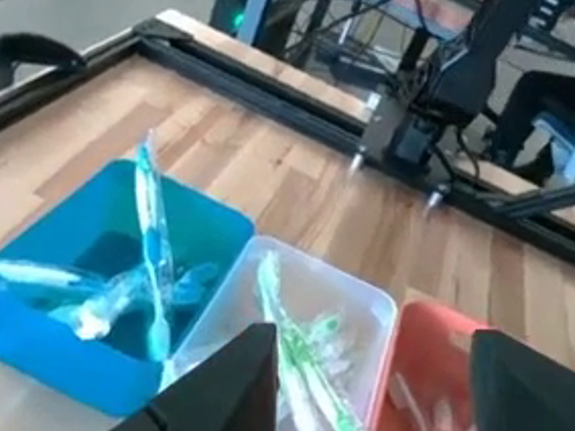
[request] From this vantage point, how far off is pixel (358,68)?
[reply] 278 cm
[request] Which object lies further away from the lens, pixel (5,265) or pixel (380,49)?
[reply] pixel (380,49)
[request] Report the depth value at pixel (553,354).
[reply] 64 cm
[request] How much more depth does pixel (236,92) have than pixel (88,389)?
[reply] 43 cm
